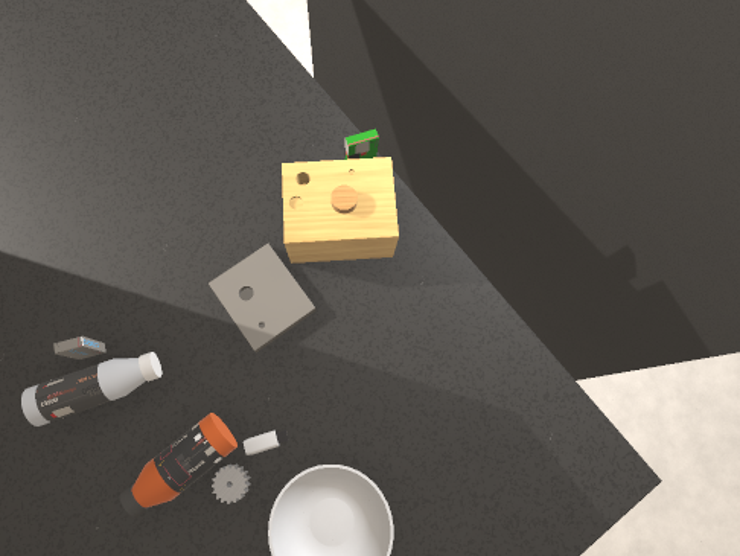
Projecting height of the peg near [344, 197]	0.01 m
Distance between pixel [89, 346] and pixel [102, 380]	0.04 m
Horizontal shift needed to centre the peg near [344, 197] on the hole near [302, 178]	0.05 m
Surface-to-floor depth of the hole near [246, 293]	0.01 m
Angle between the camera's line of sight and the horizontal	74 degrees
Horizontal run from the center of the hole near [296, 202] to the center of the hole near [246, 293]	0.11 m
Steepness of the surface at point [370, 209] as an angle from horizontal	0 degrees
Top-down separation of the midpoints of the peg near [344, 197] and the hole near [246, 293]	0.15 m
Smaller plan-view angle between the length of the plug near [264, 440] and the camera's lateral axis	18 degrees
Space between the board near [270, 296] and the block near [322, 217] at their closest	0.01 m
